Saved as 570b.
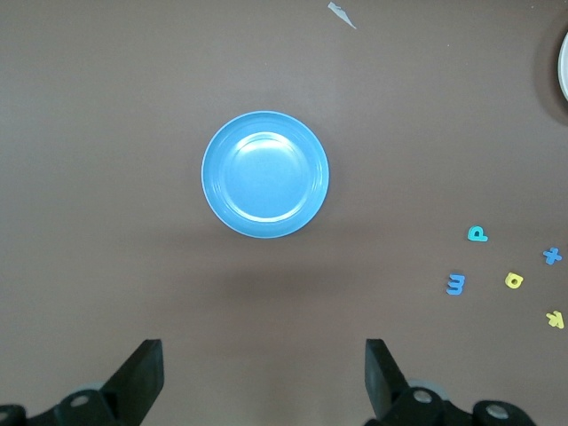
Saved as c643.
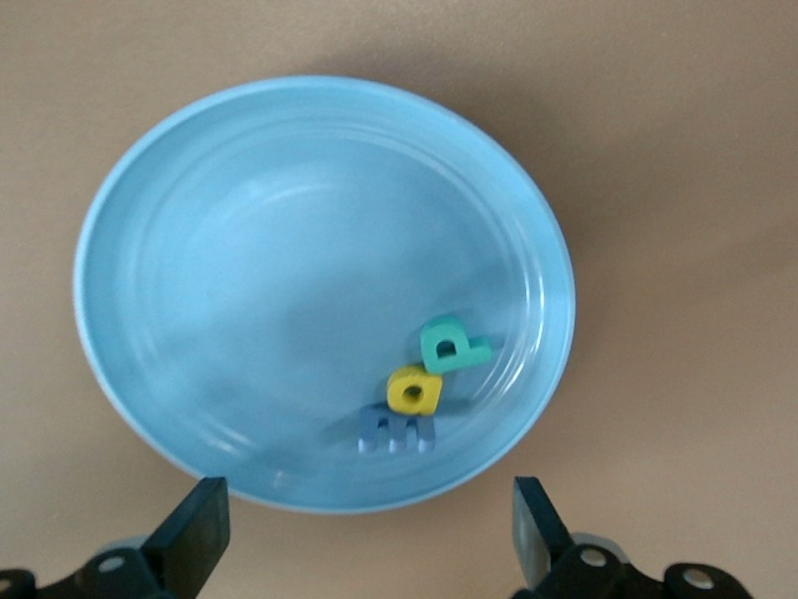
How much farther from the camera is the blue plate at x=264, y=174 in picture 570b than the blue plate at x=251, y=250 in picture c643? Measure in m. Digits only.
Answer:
0.355
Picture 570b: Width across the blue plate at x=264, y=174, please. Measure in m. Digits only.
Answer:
0.199
